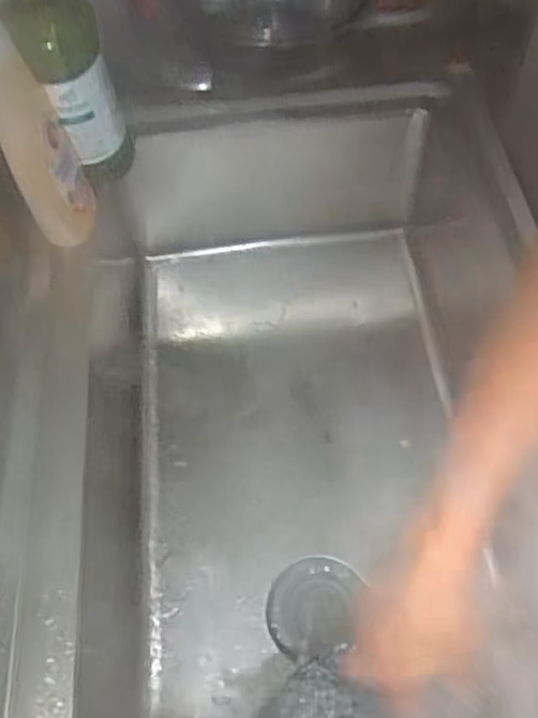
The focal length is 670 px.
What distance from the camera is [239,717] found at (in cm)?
58.1

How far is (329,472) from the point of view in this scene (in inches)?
33.06

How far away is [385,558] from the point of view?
2.533ft

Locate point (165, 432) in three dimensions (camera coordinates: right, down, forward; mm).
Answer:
(-127, 91, 834)

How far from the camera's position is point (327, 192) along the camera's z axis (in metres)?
0.95

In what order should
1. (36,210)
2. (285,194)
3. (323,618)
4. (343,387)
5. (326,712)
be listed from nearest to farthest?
(326,712) → (36,210) → (323,618) → (343,387) → (285,194)

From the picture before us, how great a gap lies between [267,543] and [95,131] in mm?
500

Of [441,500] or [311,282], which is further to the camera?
[311,282]

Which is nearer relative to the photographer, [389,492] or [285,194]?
[389,492]

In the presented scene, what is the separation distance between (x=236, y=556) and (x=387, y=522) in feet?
0.60

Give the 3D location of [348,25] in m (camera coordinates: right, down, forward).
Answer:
(0.132, -0.549, 1.076)

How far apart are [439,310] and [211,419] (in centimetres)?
39.2

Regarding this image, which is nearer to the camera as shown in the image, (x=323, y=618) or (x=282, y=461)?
(x=323, y=618)

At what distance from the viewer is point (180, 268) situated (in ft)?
3.31

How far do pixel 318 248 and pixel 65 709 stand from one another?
715 mm

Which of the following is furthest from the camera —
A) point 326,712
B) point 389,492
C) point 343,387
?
point 343,387

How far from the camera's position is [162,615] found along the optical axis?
0.74 metres

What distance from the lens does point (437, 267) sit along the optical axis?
100.6 cm

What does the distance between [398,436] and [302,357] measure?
176 mm

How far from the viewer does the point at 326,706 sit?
1.863 feet

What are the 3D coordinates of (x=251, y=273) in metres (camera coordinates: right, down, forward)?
(-0.026, -0.132, 1.030)

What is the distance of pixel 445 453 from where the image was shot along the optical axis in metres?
0.84

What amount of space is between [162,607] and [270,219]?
0.63 m
